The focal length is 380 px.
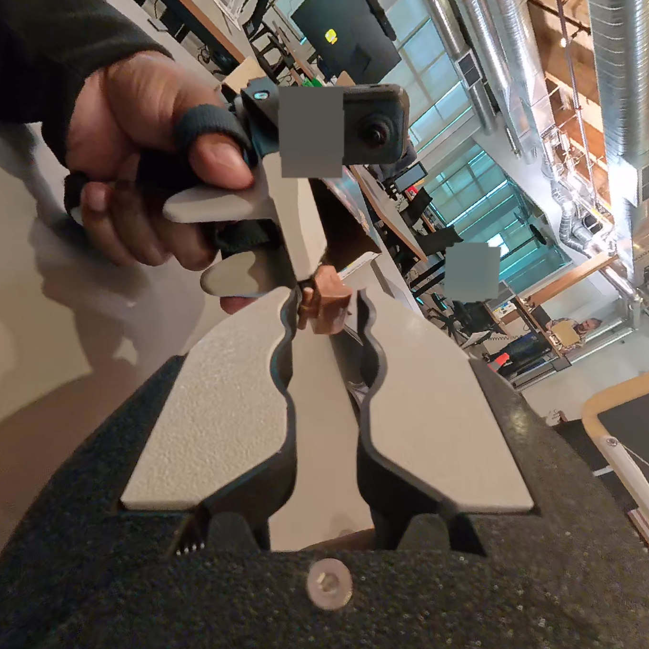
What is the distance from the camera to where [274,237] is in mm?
203

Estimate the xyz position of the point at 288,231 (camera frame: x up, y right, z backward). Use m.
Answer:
(0.034, -0.013, -0.140)

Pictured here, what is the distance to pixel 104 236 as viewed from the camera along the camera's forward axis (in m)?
0.197

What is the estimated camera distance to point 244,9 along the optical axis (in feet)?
13.620

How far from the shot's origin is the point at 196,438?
74mm

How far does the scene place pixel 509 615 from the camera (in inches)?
1.87

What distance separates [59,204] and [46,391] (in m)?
0.125

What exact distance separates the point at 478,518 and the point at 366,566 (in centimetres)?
2.2

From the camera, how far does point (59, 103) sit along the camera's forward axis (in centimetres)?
19.2

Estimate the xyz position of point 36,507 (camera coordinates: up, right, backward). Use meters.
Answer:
(-0.029, -0.046, -0.062)

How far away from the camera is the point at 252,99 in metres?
0.169

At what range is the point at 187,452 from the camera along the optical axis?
0.071 metres

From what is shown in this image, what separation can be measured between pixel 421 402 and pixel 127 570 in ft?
0.192

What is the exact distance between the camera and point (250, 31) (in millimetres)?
3697

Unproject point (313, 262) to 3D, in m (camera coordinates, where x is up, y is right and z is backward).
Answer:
(0.023, -0.004, -0.140)

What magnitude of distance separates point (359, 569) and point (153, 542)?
0.031 meters
